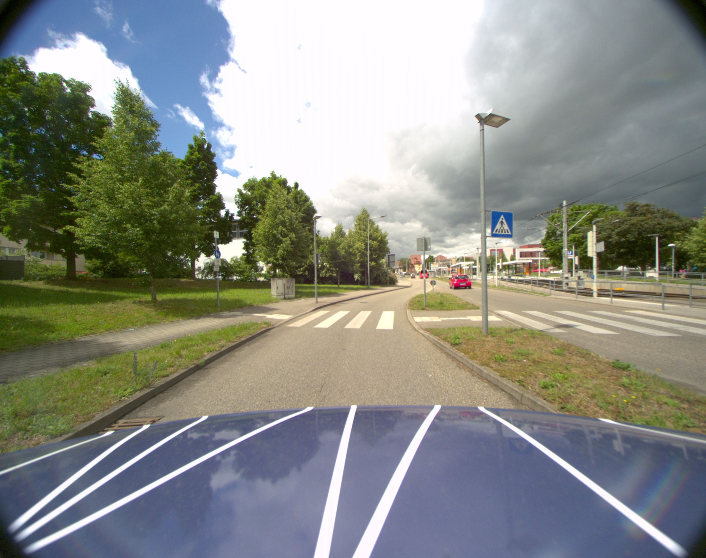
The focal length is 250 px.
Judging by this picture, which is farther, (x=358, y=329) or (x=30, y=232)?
(x=30, y=232)

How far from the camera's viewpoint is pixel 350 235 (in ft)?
89.5

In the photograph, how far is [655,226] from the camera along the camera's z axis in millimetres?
27741

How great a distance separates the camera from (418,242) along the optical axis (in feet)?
35.7

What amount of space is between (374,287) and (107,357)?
26834mm

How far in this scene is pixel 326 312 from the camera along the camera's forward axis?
482 inches

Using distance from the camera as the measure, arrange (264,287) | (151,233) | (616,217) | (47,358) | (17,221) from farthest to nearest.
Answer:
(616,217) > (264,287) > (17,221) > (151,233) > (47,358)

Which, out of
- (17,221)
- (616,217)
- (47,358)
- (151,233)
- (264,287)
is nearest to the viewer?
(47,358)

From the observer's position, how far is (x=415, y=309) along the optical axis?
1143 cm

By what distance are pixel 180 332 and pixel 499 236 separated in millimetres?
9151

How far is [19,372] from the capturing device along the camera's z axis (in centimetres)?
439

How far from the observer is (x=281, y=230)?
17.3 metres

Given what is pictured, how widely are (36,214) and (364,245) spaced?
2550cm

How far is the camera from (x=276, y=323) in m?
9.17

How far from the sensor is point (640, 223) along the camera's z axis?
94.6ft

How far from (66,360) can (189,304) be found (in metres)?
6.65

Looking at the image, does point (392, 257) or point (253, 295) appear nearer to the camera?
point (253, 295)

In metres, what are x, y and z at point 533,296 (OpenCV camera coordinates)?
(11.41, 0.90, 15.77)

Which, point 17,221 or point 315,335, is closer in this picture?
point 315,335

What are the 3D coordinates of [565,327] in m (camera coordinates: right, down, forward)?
(6.36, 1.36, 7.45)

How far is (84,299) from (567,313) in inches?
808

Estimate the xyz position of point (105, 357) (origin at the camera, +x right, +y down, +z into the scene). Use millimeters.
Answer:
(-5242, 1582, 5212)

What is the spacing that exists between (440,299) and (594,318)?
6.72 metres
